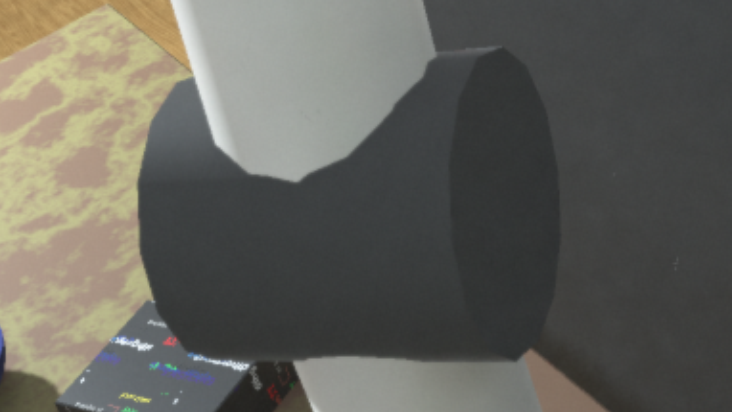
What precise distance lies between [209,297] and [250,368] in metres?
0.258

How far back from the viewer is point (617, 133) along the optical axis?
0.955m

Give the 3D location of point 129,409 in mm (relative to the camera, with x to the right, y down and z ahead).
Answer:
(-109, 93, 838)

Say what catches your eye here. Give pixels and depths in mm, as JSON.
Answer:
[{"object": "box", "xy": [171, 401], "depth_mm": 834}]

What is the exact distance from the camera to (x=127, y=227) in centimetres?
102.3

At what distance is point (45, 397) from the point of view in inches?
36.08

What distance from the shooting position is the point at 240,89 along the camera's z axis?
553 mm

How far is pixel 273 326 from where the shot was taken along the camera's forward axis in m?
0.583

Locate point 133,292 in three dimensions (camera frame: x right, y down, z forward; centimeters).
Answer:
(-12.4, 4.6, 96.9)

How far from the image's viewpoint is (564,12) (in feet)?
3.068

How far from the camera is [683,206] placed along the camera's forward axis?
932 mm

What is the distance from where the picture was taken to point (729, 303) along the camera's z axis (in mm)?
946
